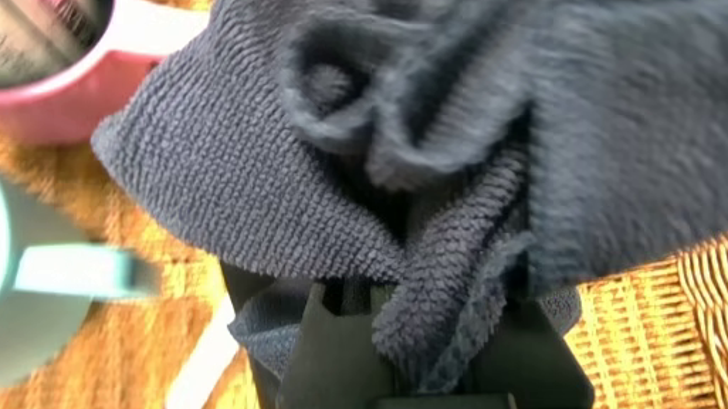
Operator: Going by depth from the camera, is the point at <36, 283> the nearer one relative to the point at <104, 57>? Write 1 for yes and 0 for no.
Robot: 1
Operator: Going by depth from the camera, is the point at <21, 88> the nearer one relative to the point at <649, 361>? Write 1 for yes and 0 for no.
Robot: 1
Operator: Going by depth from the camera, is the point at <149, 290> the nearer one relative to the point at <172, 310>? Write 1 for yes and 0 for no.
Robot: 1
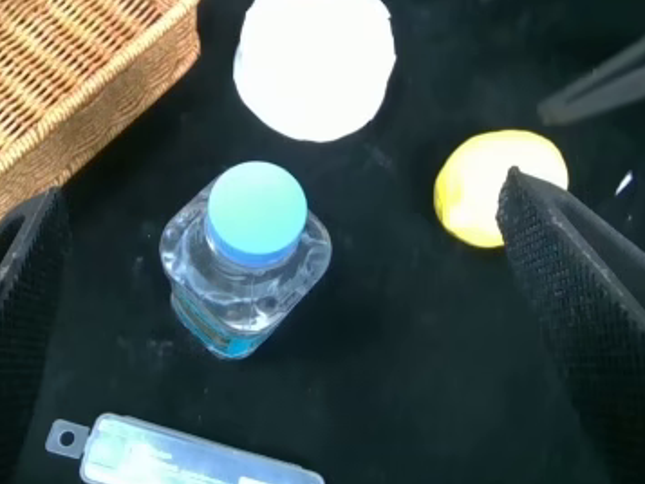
Operator: Going by depth from the camera, is the bottle located at <248, 257> the nearer one relative to the point at <186, 65>? Write 1 for yes and 0 for no.
Robot: 1
Operator: Going by depth from the camera, is the point at <53, 132> the nearer one relative to the point at <299, 452>? Write 1 for yes and 0 for no.
Robot: 1
Operator: Going by depth from the camera, is the point at <548, 102> the nearer one relative to the point at <333, 24>? Write 1 for yes and 0 for no.
Robot: 1
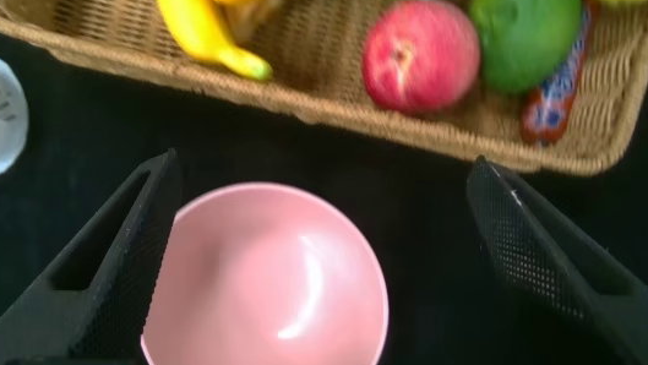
Operator: Going by depth from the camera, is the point at <194, 315> the nearer one relative to the point at <50, 321>? Write 1 for yes and 0 for no.
Robot: 0
Operator: Going by depth from the camera, is the point at <7, 273> the nearer one relative to the point at <54, 333>? Write 1 for yes and 0 for no.
Robot: 0
